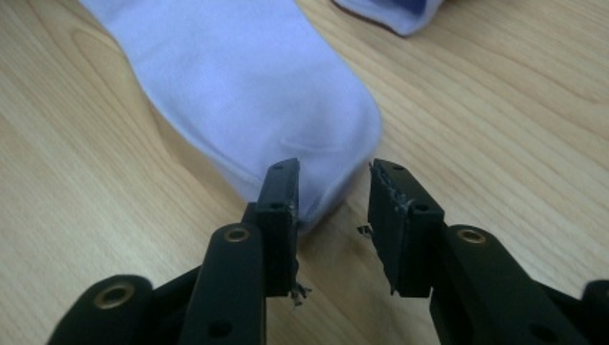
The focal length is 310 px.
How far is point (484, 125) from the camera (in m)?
0.132
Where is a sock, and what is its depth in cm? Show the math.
Pixel: (252, 88)
Opposite edges: (176, 130), (306, 21)
Apparent size = sqrt((306 - 176)^2 + (130 - 21)^2) = 170 px
True size: about 7.9 cm
Distance from the camera = focal length * true size / apparent size = 310 * 7.9 / 170 = 14.4 cm
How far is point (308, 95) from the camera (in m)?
0.132
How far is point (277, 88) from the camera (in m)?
0.134
